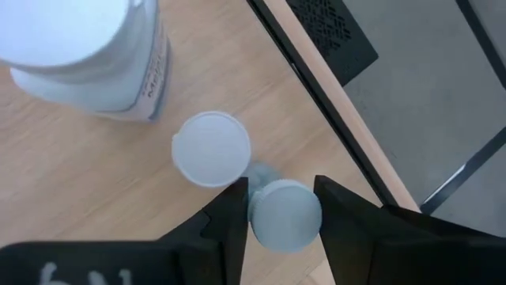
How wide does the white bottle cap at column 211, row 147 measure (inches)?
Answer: 1.0
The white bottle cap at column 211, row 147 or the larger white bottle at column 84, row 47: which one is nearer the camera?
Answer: larger white bottle
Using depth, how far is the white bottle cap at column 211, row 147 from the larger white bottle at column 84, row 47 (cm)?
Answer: 4.5
